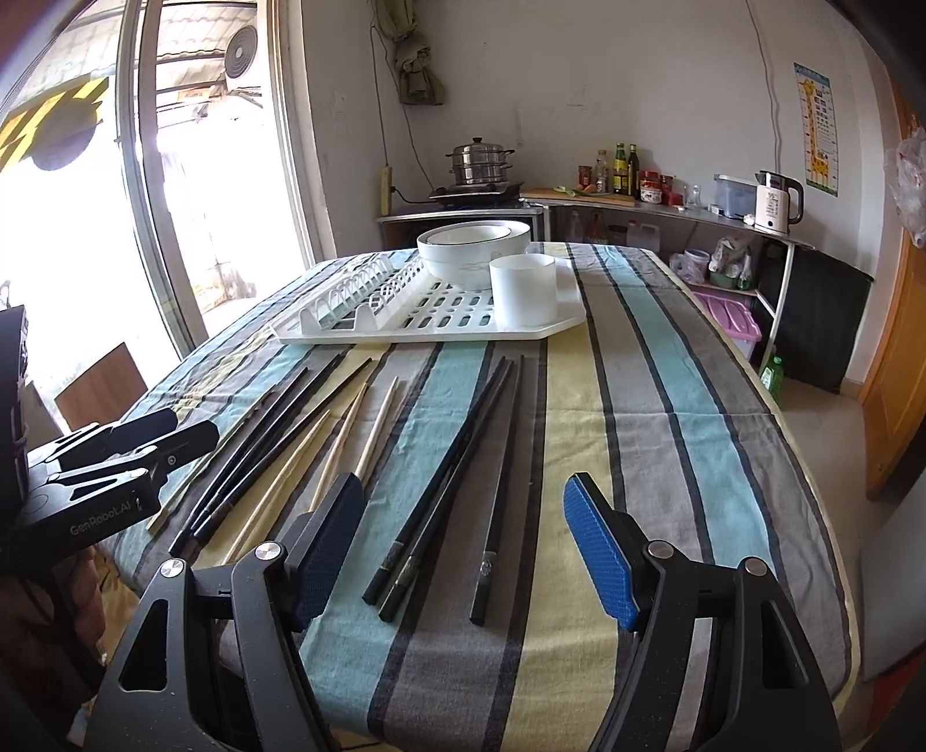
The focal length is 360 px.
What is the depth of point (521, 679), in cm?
11.5
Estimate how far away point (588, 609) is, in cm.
13.9
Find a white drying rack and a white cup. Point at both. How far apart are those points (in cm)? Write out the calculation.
White drying rack: pixel (381, 319), depth ≈ 39.7 cm
White cup: pixel (522, 280), depth ≈ 32.4 cm
Offset in the image plane ≈ 15.1 cm
Depth offset = 39.7 - 32.4 = 7.3 cm
Total distance = sqrt(offset in the image plane^2 + depth offset^2) = sqrt(15.1^2 + 7.3^2) = 16.8 cm
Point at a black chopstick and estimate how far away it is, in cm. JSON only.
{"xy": [484, 586], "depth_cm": 15.7}
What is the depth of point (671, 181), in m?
1.212
